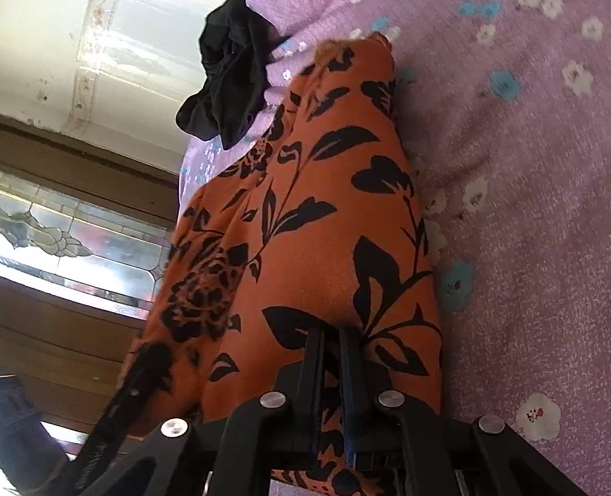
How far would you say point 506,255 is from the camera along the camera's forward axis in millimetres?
111

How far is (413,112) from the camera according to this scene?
18.4cm

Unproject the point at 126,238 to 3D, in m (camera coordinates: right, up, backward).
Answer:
(-0.646, 0.035, -1.028)

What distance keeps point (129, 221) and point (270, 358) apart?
3.686 feet

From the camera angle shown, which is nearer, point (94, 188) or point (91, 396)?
point (91, 396)

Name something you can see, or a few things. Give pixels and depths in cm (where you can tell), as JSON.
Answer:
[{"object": "leaded-glass pane", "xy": [23, 218]}, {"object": "orange cloth", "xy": [325, 208], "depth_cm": 13.6}]

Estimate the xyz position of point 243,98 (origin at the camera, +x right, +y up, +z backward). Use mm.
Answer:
(-108, 251, -493)

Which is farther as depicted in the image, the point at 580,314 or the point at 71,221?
the point at 71,221

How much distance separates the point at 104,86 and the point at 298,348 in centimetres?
120.9

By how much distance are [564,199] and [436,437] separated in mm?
102

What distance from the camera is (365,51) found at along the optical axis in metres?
0.189

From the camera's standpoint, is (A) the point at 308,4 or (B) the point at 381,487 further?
(A) the point at 308,4

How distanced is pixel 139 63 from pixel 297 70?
778 millimetres

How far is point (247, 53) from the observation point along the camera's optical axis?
0.499m

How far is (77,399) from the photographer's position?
2.422 feet

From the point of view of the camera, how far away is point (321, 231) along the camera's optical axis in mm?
132

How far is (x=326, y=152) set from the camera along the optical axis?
5.89 inches

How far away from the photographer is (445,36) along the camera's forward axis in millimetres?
177
